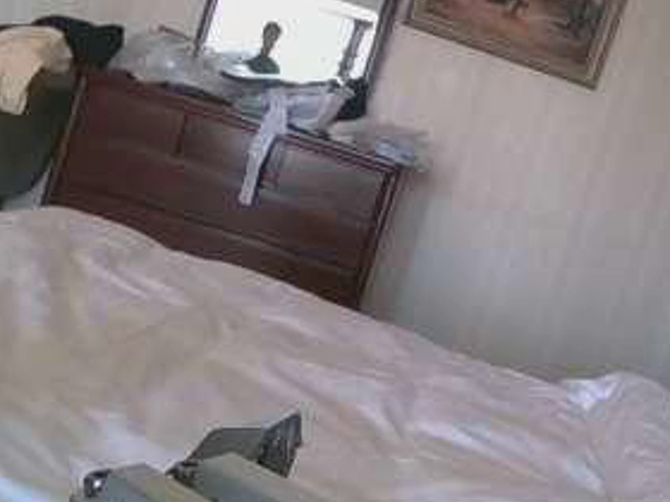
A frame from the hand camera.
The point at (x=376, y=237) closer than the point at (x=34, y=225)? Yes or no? no
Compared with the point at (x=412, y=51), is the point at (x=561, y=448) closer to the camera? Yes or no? yes
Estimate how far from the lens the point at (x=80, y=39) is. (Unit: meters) about 3.35m
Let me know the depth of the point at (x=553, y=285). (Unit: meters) about 3.74m
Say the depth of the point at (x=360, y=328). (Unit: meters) about 1.69m
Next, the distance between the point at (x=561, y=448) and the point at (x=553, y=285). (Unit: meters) about 2.49m
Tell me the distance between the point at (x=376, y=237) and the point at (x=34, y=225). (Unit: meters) about 1.75m
